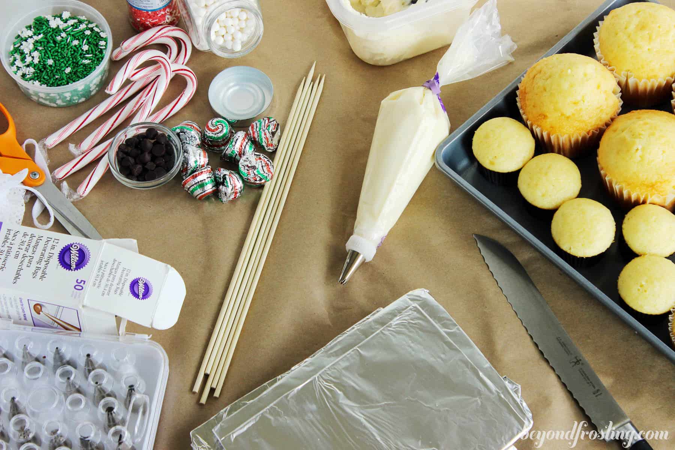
the baked cupcake located at <569, 102> how wide
[cm]
Answer:
About 7.3 centimeters, judging by the image.
What is the length of the red and white striped candy cane located at <153, 118> at its widest or tallest, whichever is longer, in cm?
Answer:
I'd put the red and white striped candy cane located at <153, 118> at 14.1 centimeters.
Jaw opening for the brown cupcake liner located at <568, 140>, in cm?
Answer:
It measures about 6.9 centimeters.
